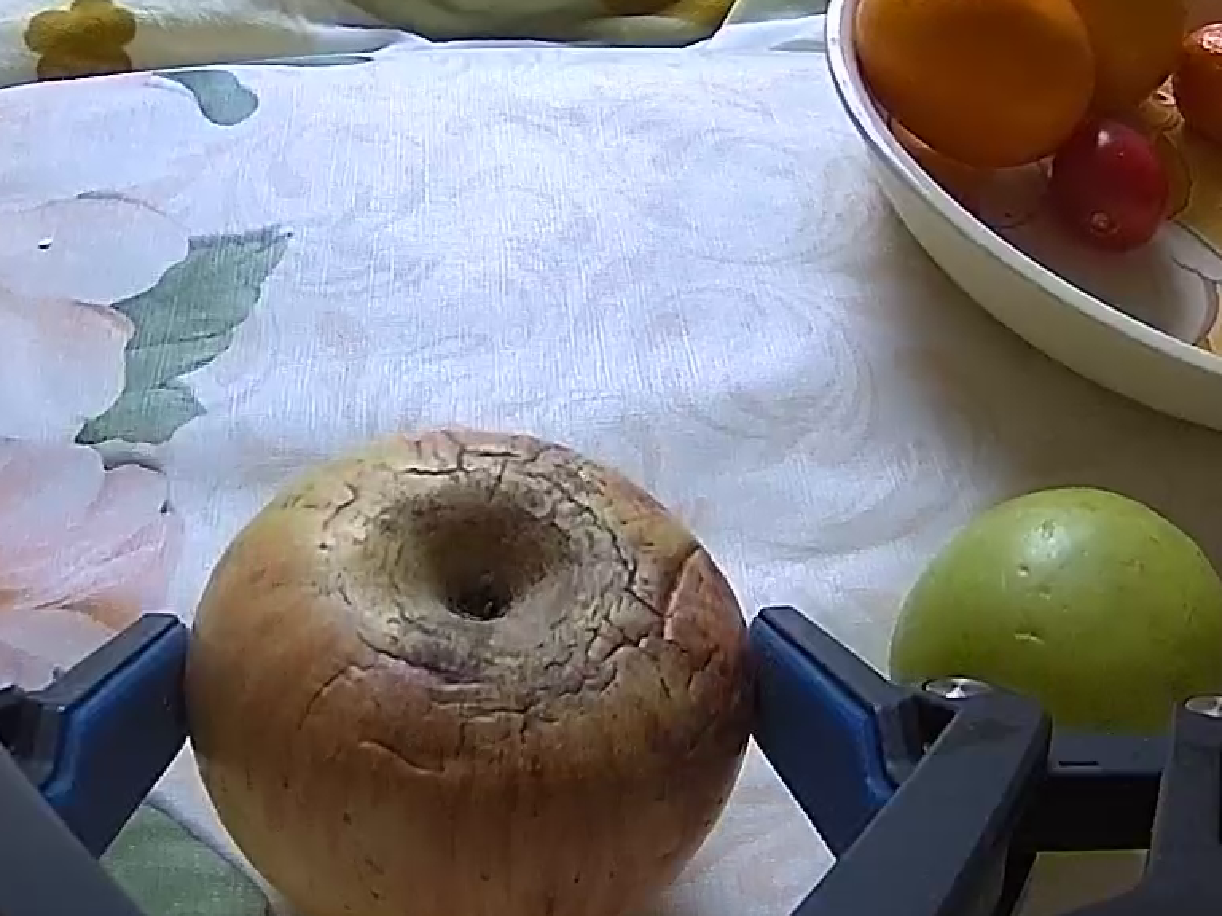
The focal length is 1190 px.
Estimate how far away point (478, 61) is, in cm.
31.9
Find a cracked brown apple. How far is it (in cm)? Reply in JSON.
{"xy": [466, 663], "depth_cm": 11.5}
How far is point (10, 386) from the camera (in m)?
0.237
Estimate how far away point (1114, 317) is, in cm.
19.0
